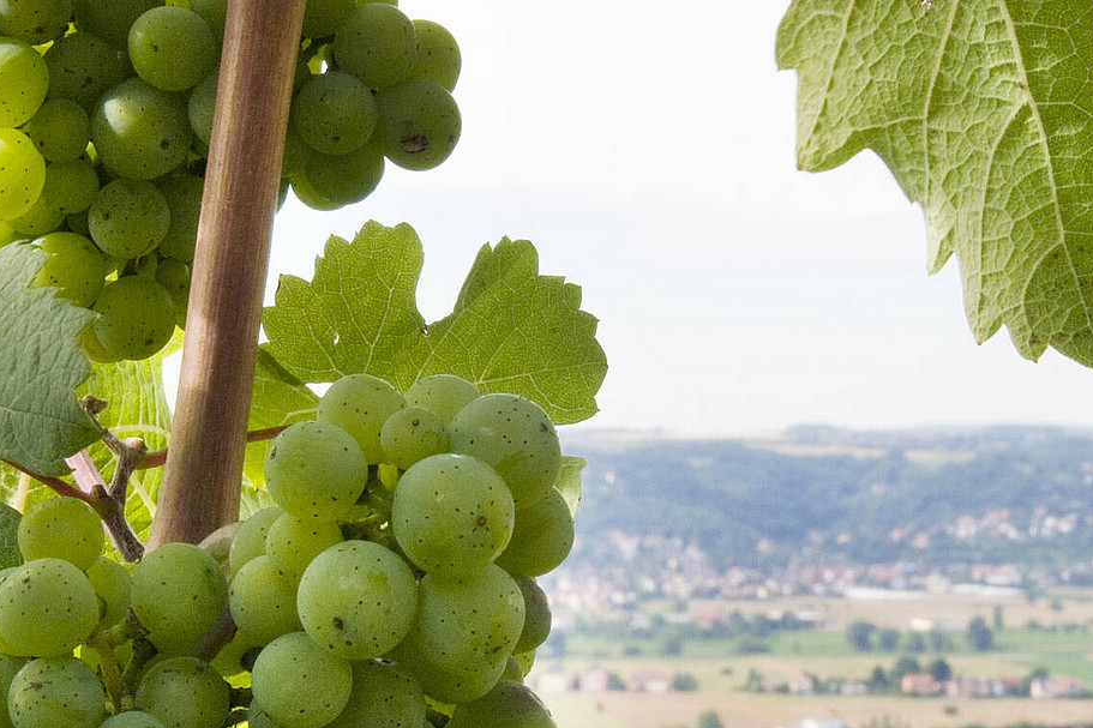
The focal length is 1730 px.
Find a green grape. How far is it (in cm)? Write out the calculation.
Location: (452, 513)
Opposite edges: (396, 491), (510, 539)
Span in pixels = √((510 - 396)² + (539 - 491)²) = 124 px
Physical span ≈ 1.4 cm
Distance from the camera = focal length · physical span / span in pixels = 1730 · 1.4 / 124 = 19.5 cm
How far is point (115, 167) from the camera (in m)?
0.258
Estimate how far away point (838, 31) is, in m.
0.284
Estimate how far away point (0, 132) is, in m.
0.249
